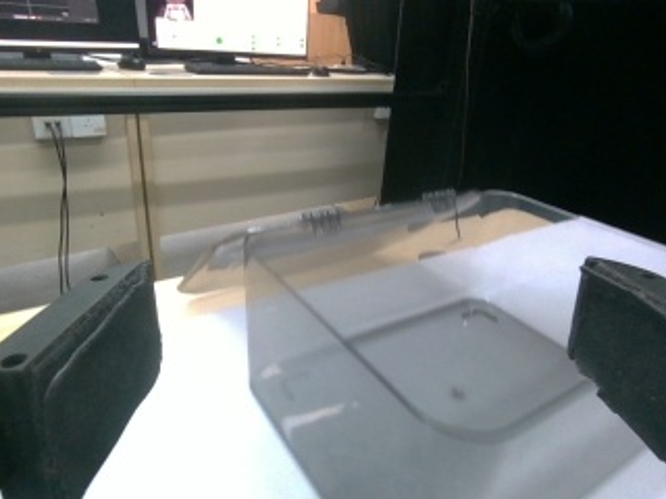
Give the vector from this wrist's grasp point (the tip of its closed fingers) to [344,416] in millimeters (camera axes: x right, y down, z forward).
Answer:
(-2, 59, 66)

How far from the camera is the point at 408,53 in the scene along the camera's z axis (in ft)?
4.31

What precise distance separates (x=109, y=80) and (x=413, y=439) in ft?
4.31

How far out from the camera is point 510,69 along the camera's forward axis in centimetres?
138.9

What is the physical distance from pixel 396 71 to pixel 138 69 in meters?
0.81

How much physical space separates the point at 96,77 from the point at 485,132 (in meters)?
1.15

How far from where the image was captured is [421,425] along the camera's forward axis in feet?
0.46

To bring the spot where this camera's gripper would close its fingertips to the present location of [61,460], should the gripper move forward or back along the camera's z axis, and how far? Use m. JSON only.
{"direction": "back", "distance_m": 0.054}

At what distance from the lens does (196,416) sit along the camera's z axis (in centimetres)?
25.4

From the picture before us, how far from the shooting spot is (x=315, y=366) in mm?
193

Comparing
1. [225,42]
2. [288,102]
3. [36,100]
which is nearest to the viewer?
[36,100]

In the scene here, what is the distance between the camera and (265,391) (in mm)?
256

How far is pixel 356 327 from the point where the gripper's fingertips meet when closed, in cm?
23.8

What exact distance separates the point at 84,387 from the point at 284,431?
0.19 metres

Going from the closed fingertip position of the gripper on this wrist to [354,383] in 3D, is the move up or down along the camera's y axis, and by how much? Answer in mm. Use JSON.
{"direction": "down", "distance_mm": 42}

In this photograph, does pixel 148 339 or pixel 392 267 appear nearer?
pixel 148 339

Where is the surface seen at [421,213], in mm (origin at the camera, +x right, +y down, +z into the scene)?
(64, -26, 330)

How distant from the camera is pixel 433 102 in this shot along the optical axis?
1.41 m

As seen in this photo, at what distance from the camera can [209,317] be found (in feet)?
1.12

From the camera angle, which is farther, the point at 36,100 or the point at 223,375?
the point at 36,100

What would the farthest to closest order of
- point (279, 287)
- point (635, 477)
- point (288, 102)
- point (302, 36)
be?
point (302, 36)
point (288, 102)
point (635, 477)
point (279, 287)

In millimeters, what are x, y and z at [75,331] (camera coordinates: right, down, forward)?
(-38, 12, 65)

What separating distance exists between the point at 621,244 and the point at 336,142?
58.78 inches

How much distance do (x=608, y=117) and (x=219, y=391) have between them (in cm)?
131.0

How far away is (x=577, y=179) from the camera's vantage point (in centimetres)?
132.5

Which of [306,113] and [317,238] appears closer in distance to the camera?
[317,238]

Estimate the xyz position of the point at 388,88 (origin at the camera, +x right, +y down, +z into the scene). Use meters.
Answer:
(0.194, -0.573, 1.610)
